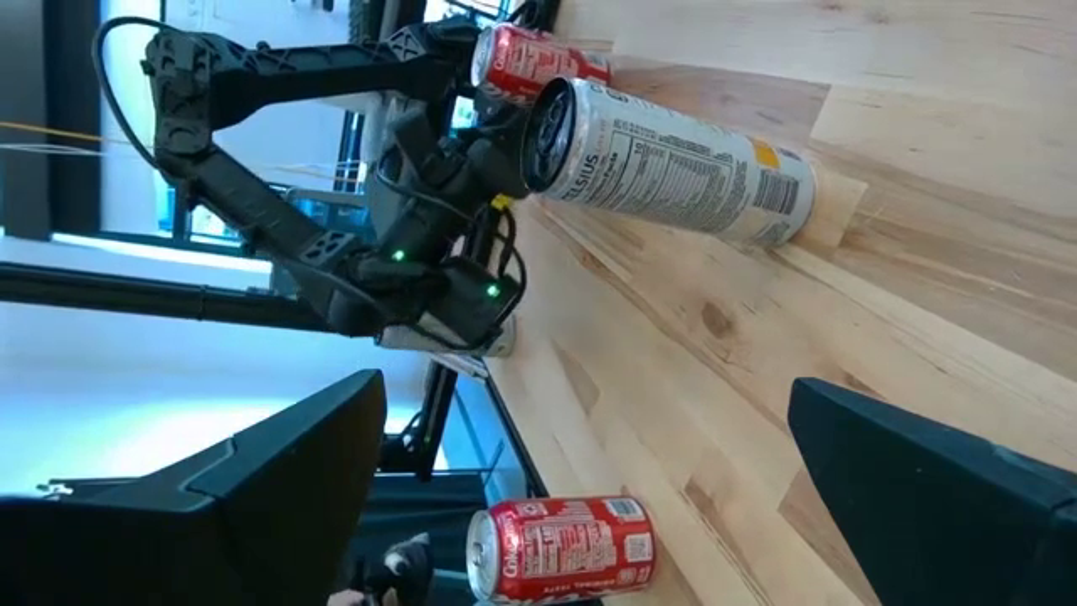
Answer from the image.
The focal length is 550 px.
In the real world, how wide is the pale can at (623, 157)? 0.054 metres
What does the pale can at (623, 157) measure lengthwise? 0.163 metres
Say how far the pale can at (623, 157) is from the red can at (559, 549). 0.247 metres
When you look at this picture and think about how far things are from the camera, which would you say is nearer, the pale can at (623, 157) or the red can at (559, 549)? The pale can
